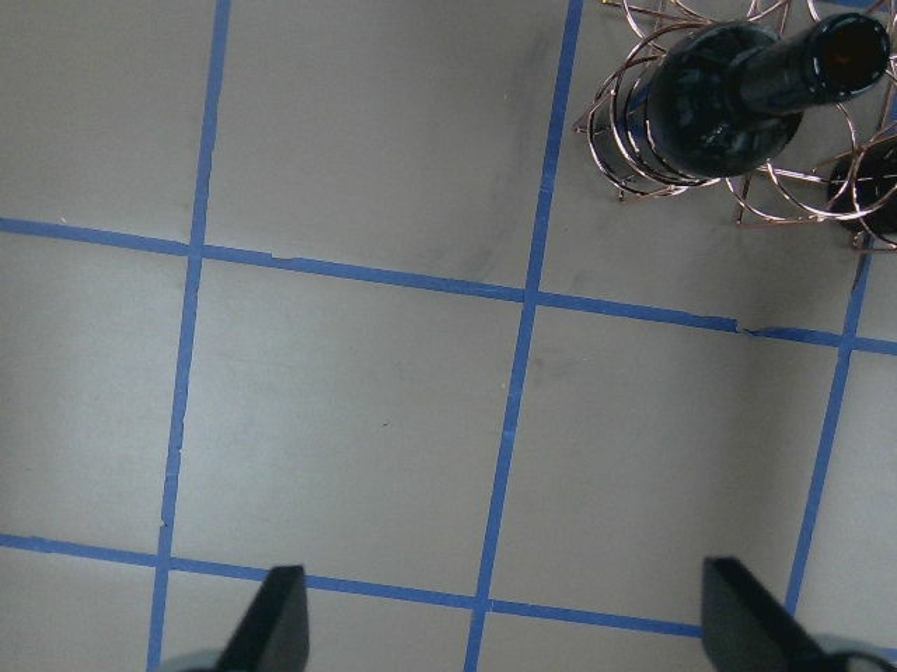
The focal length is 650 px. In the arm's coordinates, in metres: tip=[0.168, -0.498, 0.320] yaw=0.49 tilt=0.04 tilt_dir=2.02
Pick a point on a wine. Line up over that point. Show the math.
Wine: pixel (721, 104)
Going straight down, the gripper lands at: (468, 391)
Gap right in the picture ~ 0.110 m
Gap up in the picture ~ 0.152 m
Picture right, in the arm's axes = (cos(yaw), sin(yaw)) = (cos(0.49), sin(0.49)) = (0.882, 0.471)
Picture up, in the arm's axes = (-sin(yaw), cos(yaw)) = (-0.471, 0.882)
Move = gap right * picture right + gap up * picture up = 0.110 * (0.882, 0.471) + 0.152 * (-0.471, 0.882) = (0.025, 0.186) m
Target = tip + move = (0.168, -0.498) + (0.025, 0.186) = (0.193, -0.312) m
Distance to move = sqrt(0.025**2 + 0.186**2) = 0.188 m
Lined up to begin with (within 0.02 m)? 0.188 >= 0.02, so no
